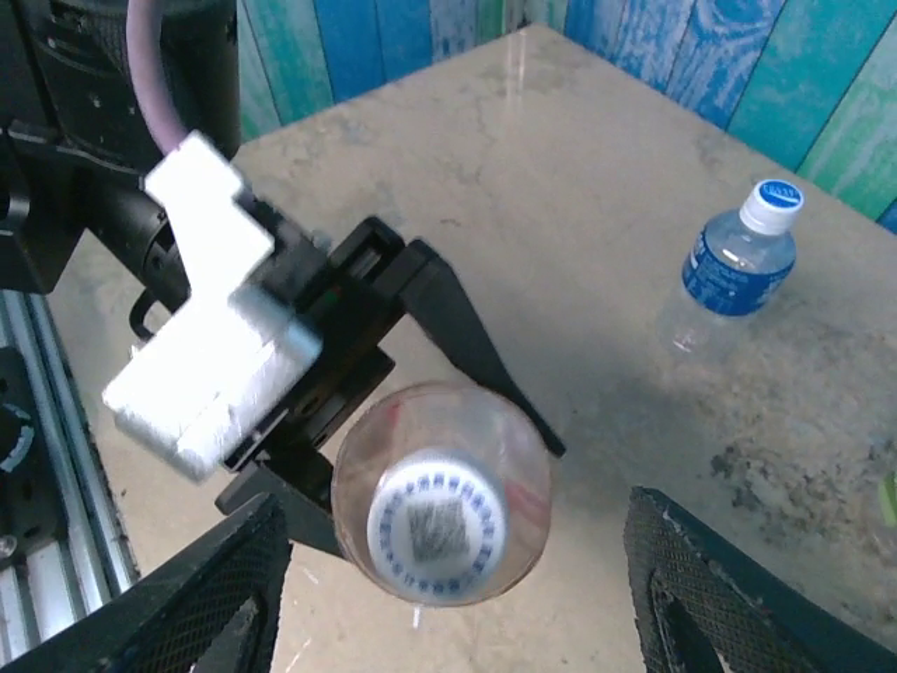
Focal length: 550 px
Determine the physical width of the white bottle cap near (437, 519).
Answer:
2.9 centimeters
